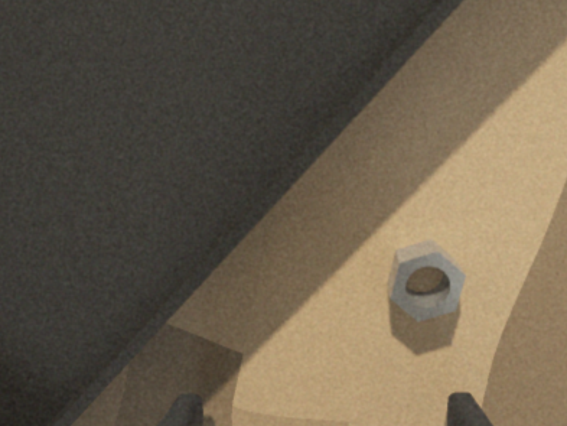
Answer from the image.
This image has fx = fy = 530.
How far must I translate sideways so my jaws align with the tray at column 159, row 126? Reply in plain English.

Looks like 0.037 meters left.

Is the nut sitting left or right of the fingertips? Reply in plain English.

The nut? right.

Give me the fingertip distance to the surface at column 499, row 302. Reply in plain English.

About 0.052 meters straight-line.

How far away from the viewer does the tray sit? Reply in plain English.

The tray sits about 0.119 meters away.

